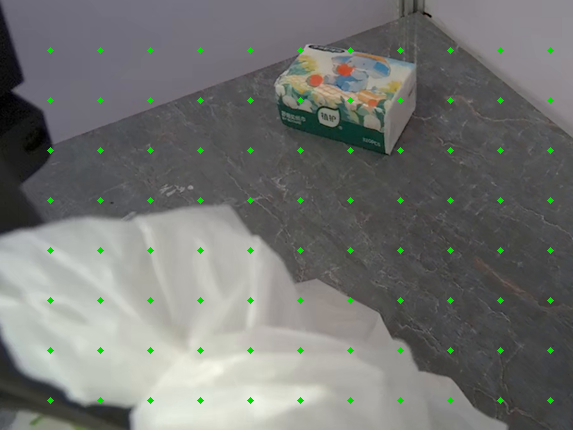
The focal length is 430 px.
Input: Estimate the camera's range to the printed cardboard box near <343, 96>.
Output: roughly 47.6 centimeters
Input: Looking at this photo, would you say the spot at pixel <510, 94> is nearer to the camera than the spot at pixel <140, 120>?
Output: yes
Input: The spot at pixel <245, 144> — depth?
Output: roughly 55.0 centimeters
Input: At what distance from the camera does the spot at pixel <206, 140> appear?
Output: roughly 56.9 centimeters
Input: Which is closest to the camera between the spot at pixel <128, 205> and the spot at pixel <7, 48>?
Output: the spot at pixel <7, 48>
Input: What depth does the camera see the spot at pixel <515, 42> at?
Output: roughly 52.5 centimeters
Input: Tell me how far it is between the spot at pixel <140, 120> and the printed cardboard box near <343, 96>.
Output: roughly 28.2 centimeters
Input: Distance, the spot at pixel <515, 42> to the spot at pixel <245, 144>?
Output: roughly 36.0 centimeters
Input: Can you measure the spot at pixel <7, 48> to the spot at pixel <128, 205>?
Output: roughly 41.0 centimeters
